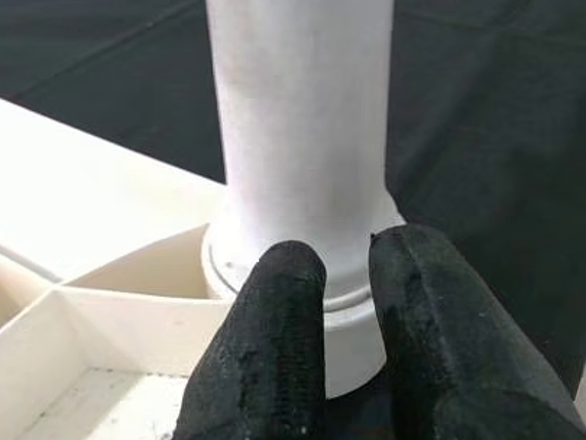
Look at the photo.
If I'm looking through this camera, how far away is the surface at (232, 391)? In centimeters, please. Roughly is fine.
About 7 cm.
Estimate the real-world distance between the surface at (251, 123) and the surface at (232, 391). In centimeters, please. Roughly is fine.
About 10 cm.
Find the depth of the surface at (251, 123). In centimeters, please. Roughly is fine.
About 16 cm.
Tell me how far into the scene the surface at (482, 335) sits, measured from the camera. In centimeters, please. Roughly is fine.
About 7 cm.
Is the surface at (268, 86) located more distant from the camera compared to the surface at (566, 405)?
Yes.
